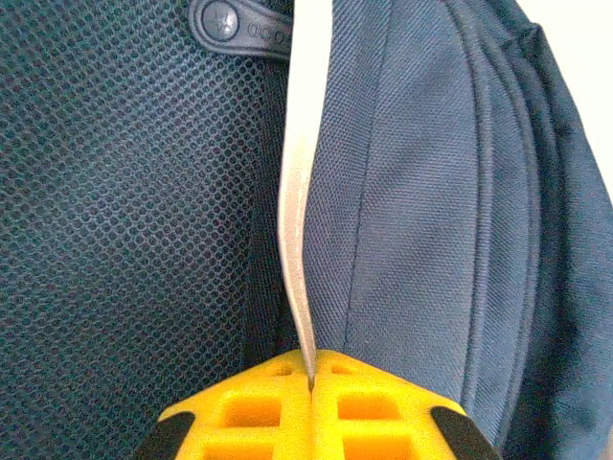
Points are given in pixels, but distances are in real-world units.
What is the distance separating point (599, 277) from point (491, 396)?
64 mm

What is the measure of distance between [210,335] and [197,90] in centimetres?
6.3

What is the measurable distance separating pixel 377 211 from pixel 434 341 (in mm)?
42

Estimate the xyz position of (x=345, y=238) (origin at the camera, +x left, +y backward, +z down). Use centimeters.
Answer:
(-1.0, -9.6, 0.2)

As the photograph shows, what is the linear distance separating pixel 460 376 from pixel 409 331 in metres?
0.02

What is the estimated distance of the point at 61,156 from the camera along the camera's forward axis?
3.46 inches

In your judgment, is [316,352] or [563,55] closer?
[316,352]

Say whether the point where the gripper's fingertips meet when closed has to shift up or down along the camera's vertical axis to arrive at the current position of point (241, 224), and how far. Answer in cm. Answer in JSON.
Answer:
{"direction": "up", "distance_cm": 3.6}

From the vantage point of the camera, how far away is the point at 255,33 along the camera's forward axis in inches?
3.75

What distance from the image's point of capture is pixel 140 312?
9.3 centimetres

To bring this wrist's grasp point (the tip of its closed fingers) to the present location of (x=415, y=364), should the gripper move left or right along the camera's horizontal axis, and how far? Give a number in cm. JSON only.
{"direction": "right", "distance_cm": 2.9}

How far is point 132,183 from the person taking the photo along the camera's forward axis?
92 millimetres

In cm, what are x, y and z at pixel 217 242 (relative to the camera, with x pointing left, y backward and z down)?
(2.3, -9.7, 0.3)

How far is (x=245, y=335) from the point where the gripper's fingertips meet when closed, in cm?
2.0

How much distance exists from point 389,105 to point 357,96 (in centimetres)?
1.2

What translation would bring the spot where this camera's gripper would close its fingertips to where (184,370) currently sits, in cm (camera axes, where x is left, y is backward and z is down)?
(3.3, -0.3, 0.1)

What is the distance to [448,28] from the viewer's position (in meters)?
0.12

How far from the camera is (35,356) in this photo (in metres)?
0.09

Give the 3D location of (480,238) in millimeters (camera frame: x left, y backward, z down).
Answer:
(-53, -114, 3)

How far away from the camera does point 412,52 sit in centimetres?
10.7

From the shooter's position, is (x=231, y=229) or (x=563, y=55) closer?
(x=231, y=229)

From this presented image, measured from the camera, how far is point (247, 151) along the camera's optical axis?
0.323 ft

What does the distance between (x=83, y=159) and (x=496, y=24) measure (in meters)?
0.16

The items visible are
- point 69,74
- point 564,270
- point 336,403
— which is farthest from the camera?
point 564,270

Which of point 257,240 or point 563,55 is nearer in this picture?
point 257,240

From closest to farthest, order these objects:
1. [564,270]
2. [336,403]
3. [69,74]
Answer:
[336,403] < [69,74] < [564,270]

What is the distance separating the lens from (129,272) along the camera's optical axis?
9.3 centimetres
